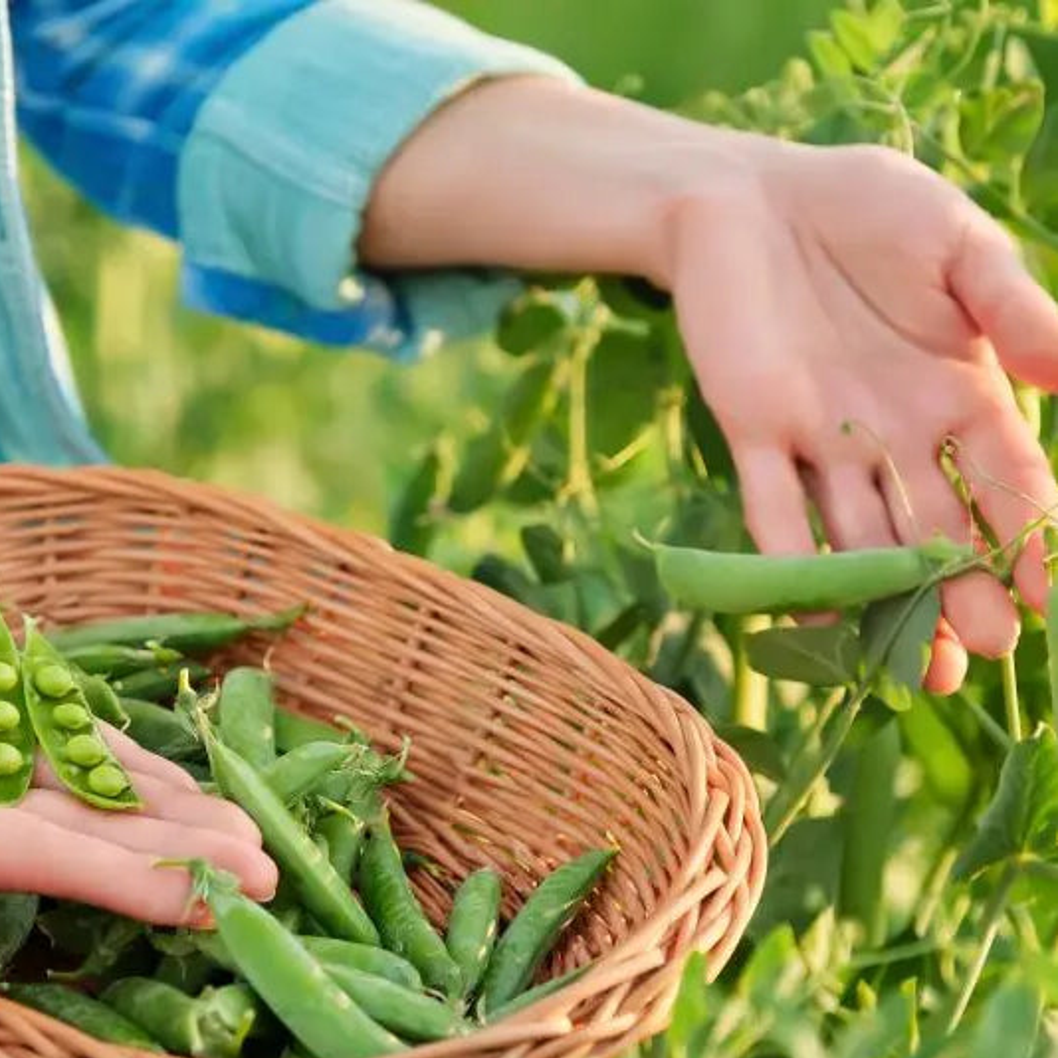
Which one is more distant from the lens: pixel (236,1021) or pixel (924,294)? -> pixel (924,294)
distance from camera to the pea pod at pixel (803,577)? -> approximately 84.3 cm
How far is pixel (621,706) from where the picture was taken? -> approximately 88.3 cm
